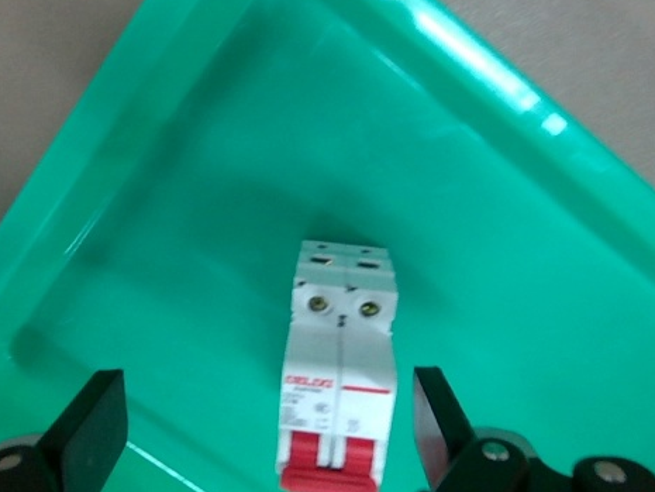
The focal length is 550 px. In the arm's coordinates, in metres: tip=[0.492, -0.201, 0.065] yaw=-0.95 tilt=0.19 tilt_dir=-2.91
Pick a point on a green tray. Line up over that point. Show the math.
Green tray: at (203, 57)
Going straight down, the gripper lands at: (289, 278)
Offset right in the image ≈ -0.031 m
Offset up in the image ≈ 0.091 m
Image right, in the arm's axes = (cos(yaw), sin(yaw)) = (cos(-0.95), sin(-0.95)) = (0.582, -0.813)
Image up, in the arm's axes = (-sin(yaw), cos(yaw)) = (0.813, 0.582)
Move = offset right × image right + offset up × image up = -0.031 × (0.582, -0.813) + 0.091 × (0.813, 0.582) = (0.056, 0.078) m
New position = tip + move = (0.492, -0.201) + (0.056, 0.078) = (0.548, -0.123) m
Distance to move = √(0.056² + 0.078²) = 0.096 m
Already lined up (within 0.02 m)? 0.096 ≥ 0.02, so no
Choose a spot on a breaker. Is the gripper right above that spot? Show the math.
Breaker: at (337, 386)
Going straight down, the gripper lands at: (289, 278)
Offset right in the image ≈ 0.020 m
Offset up in the image ≈ -0.002 m
Image right, in the arm's axes = (cos(yaw), sin(yaw)) = (cos(-0.95), sin(-0.95)) = (0.582, -0.813)
Image up, in the arm's axes = (-sin(yaw), cos(yaw)) = (0.813, 0.582)
Move = offset right × image right + offset up × image up = 0.020 × (0.582, -0.813) + (-0.002) × (0.813, 0.582) = (0.010, -0.017) m
New position = tip + move = (0.492, -0.201) + (0.010, -0.017) = (0.502, -0.218) m
Distance to move = √(0.010² + (-0.017)²) = 0.01972 m
Lined up (within 0.02 m)? 0.01972 < 0.02, so yes
